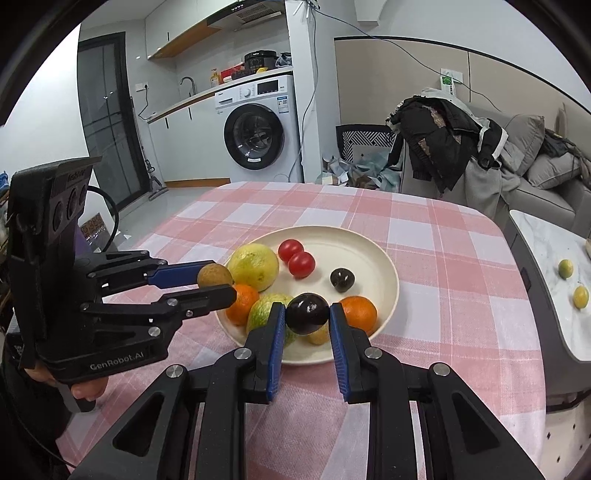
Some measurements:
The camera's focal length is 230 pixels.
real distance the washing machine at 259,129 to pixel 381,186	1052 mm
depth to pixel 499,235	304 mm
distance from camera to pixel 123,245	1442 mm
